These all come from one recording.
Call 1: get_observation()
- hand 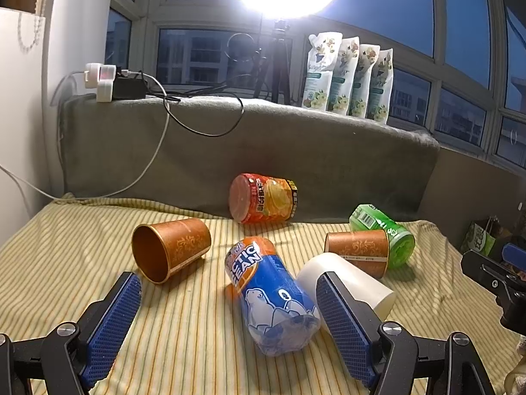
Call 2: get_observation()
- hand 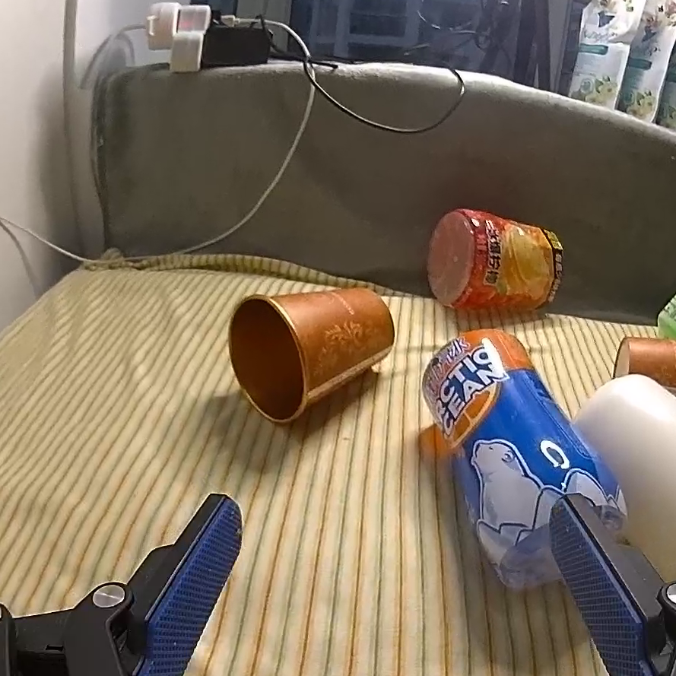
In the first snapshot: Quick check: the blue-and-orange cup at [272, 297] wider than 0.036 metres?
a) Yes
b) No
a)

